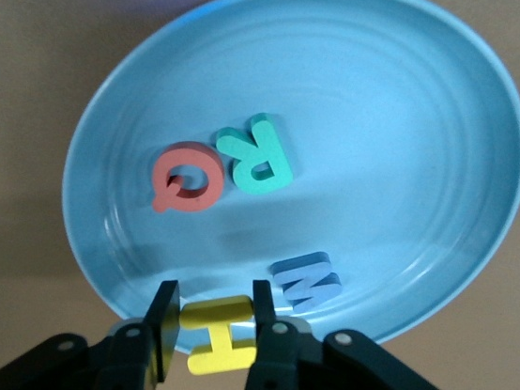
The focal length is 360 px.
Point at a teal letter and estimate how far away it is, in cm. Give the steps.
Position in the image: (261, 166)
Opposite edges: (243, 132), (267, 192)
Size in the image = sqrt((267 - 243)**2 + (192 - 132)**2) = 65 px
True size ~ 2.9 cm
Distance from the camera = focal length * true size / size in the image = 360 * 2.9 / 65 = 16.1 cm
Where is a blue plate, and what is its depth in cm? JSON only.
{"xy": [394, 107], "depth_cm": 15.4}
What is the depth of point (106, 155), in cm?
15.0
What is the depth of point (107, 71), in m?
0.145
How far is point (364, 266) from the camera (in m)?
0.196
